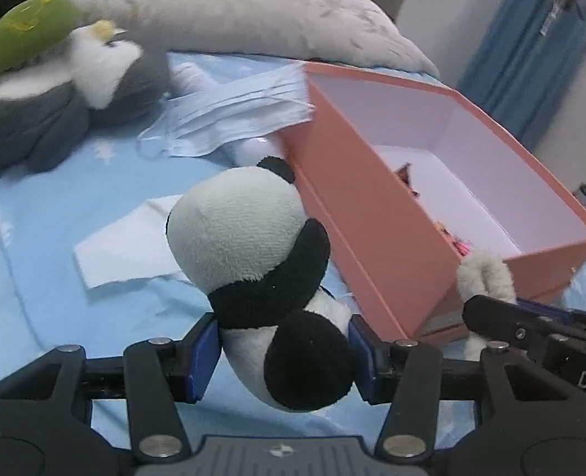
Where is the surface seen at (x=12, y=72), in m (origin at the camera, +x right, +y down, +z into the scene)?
(-0.282, -0.165, 0.322)

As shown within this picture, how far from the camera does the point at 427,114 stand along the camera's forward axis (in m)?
0.607

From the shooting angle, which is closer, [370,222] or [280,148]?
[370,222]

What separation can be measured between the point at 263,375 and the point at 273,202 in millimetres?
60

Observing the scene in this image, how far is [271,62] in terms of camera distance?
713mm

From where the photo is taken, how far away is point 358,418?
0.290 m

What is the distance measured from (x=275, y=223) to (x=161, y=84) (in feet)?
1.246

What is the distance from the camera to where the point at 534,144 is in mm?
2133

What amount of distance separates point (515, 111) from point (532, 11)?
0.618 m

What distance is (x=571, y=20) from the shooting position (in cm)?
157.9

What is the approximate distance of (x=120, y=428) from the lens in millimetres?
228

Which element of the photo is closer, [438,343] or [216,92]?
[438,343]

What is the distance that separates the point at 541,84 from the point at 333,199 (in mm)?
2167

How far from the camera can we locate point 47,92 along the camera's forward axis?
1.137 feet

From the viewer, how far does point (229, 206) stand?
0.462 ft

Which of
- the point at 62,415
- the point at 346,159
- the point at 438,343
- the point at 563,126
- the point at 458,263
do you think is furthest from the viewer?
the point at 563,126

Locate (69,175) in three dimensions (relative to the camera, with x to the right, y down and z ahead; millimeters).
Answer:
(-229, -63, 377)

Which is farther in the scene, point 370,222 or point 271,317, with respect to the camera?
point 370,222

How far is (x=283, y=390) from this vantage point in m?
0.128

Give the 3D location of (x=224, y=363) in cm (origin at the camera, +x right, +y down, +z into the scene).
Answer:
(-4.9, 9.1, 28.6)

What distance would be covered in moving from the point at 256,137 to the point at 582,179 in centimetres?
222.7

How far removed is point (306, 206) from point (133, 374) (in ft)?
1.208

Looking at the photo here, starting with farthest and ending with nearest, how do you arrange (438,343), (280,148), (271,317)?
(280,148), (438,343), (271,317)
